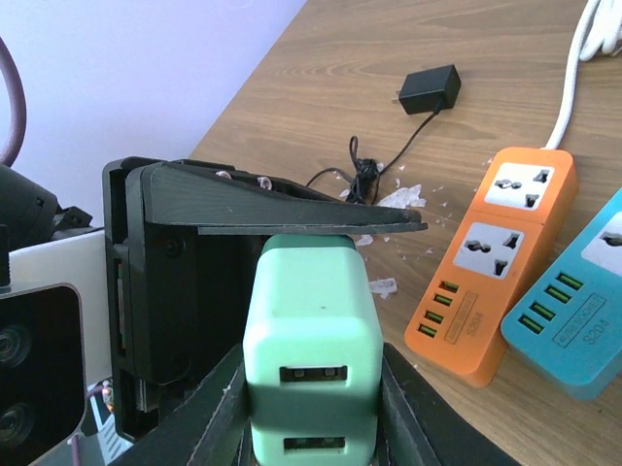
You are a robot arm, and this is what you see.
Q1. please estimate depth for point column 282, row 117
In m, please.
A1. 0.549 m

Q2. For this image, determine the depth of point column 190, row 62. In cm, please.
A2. 68.4 cm

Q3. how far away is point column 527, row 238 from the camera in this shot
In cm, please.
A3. 22.8 cm

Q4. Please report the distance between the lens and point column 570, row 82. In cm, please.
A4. 28.9 cm

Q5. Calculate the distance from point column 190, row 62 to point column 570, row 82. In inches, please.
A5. 23.9 in

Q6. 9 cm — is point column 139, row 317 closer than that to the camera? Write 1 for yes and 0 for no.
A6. 0

